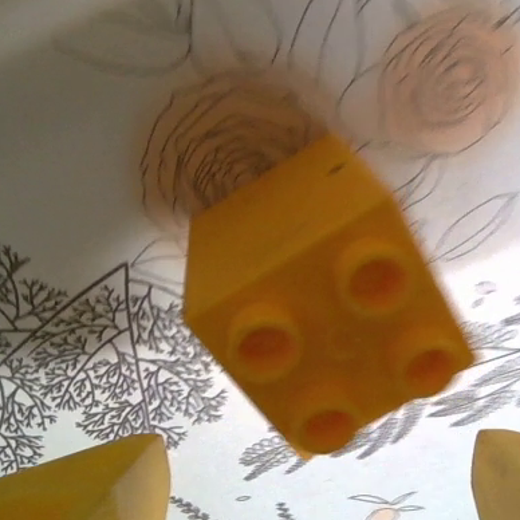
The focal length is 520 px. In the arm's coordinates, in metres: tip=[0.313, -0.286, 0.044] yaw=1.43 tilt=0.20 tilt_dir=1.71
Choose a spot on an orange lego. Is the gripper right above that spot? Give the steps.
Orange lego: at (314, 299)
Going straight down, the gripper lands at: (296, 367)
Error right in the picture ≈ -0.002 m
Error up in the picture ≈ 0.037 m
Picture right, in the arm's axes = (cos(yaw), sin(yaw)) = (cos(1.43), sin(1.43)) = (0.140, 0.990)
Picture up, in the arm's axes = (-sin(yaw), cos(yaw)) = (-0.990, 0.140)
Move = error right · picture right + error up · picture up = -0.002 · (0.140, 0.990) + 0.037 · (-0.990, 0.140) = (-0.037, 0.003) m
Target = tip + move = (0.313, -0.286) + (-0.037, 0.003) = (0.276, -0.283) m
Distance to move = √((-0.037)² + 0.003²) = 0.037 m
Lined up (within 0.02 m)? 0.037 ≥ 0.02, so no
